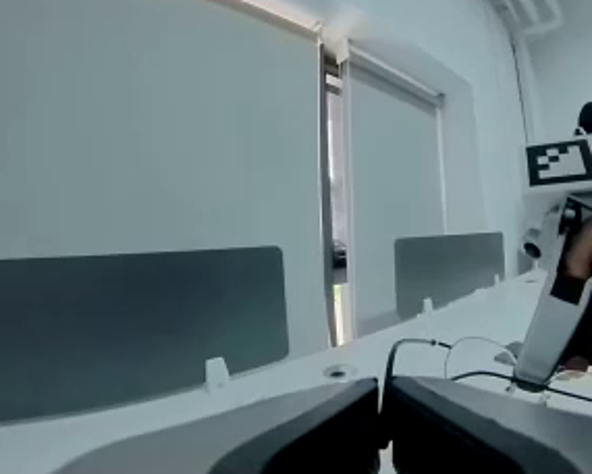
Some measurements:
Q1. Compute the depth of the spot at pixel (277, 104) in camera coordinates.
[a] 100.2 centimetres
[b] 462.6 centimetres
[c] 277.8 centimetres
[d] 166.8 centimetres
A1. [a] 100.2 centimetres

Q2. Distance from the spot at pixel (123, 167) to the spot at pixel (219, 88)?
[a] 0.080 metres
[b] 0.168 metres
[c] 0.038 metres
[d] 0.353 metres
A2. [d] 0.353 metres

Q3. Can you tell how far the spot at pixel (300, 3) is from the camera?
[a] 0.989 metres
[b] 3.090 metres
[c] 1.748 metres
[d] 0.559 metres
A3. [a] 0.989 metres

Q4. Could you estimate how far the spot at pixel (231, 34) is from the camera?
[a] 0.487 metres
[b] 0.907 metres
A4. [b] 0.907 metres

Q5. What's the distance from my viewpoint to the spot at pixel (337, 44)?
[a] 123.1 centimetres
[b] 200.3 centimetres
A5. [a] 123.1 centimetres

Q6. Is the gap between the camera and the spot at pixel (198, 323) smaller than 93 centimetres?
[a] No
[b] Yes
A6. [b] Yes

